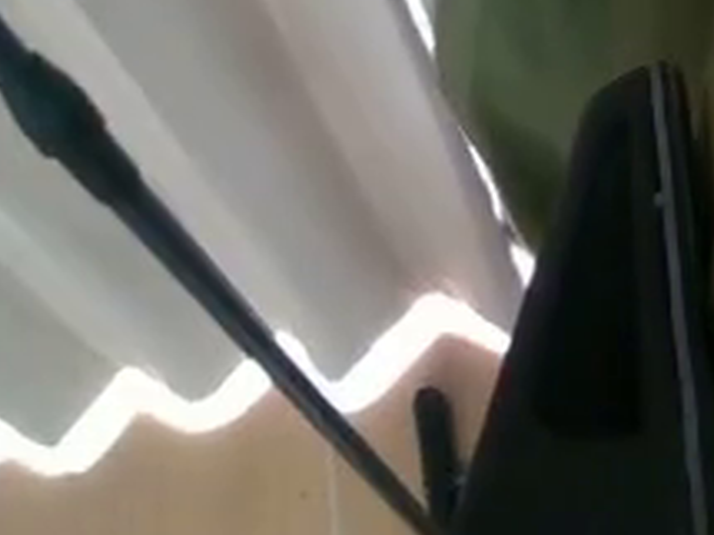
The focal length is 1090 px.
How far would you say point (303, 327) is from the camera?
4.124ft

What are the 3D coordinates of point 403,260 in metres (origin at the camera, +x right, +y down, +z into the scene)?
(0.053, -0.009, 1.217)

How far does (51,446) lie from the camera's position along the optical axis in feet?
4.58

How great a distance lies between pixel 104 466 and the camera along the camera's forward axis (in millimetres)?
1353

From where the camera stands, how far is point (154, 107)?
0.97 meters

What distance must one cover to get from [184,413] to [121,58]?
556 millimetres

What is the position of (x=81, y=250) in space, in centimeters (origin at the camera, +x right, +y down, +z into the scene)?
(-26.6, -2.1, 117.0)

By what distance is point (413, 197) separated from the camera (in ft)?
3.70

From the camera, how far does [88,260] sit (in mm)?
1183

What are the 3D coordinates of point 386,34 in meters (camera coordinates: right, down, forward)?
(0.025, -0.198, 0.922)

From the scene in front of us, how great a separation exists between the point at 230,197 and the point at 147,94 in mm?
153

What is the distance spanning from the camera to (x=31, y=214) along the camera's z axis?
1110mm

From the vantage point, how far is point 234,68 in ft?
3.04

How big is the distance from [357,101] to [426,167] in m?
0.12

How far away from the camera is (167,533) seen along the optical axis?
1291 mm
